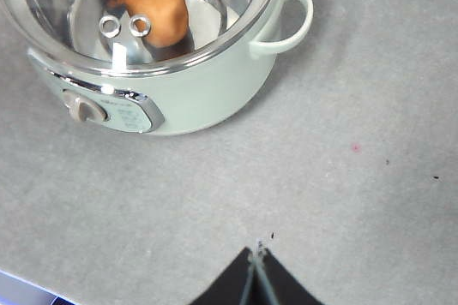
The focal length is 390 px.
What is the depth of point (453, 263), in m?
0.393
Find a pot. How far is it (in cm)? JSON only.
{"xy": [119, 83], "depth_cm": 29.8}
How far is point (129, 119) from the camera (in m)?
0.345
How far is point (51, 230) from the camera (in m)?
0.393
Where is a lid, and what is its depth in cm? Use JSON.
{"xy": [110, 26], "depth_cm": 32.9}
